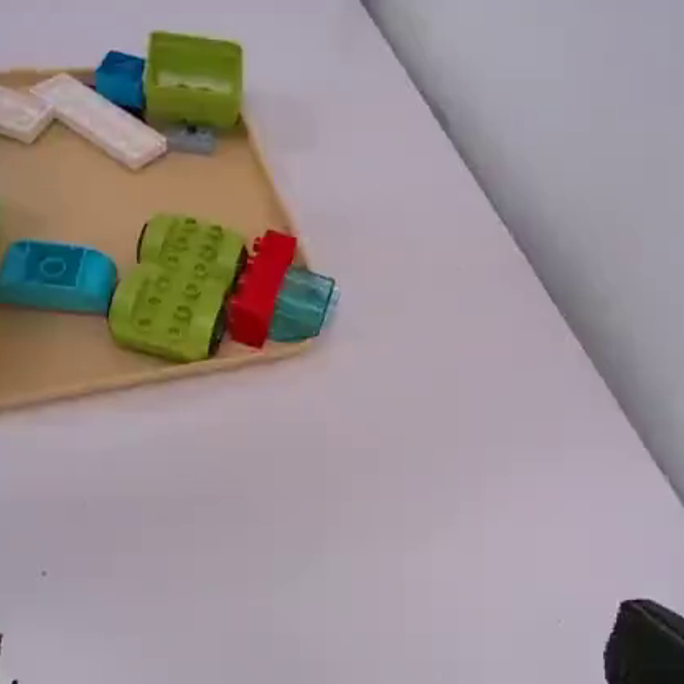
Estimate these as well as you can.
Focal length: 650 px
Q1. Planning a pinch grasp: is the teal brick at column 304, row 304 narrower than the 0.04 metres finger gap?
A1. Yes

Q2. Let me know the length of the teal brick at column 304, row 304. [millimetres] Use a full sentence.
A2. Measured along its longest side, the teal brick at column 304, row 304 is about 42 millimetres.

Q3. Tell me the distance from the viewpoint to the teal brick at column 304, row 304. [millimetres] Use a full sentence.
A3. The teal brick at column 304, row 304 sits 365 millimetres from the camera.

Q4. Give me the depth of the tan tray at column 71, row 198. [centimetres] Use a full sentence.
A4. Looking through the camera, the tan tray at column 71, row 198 is about 41.0 centimetres away.

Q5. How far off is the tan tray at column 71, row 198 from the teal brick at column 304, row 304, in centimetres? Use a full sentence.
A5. A straight line from the teal brick at column 304, row 304 to the tan tray at column 71, row 198 would be 17.2 centimetres long.

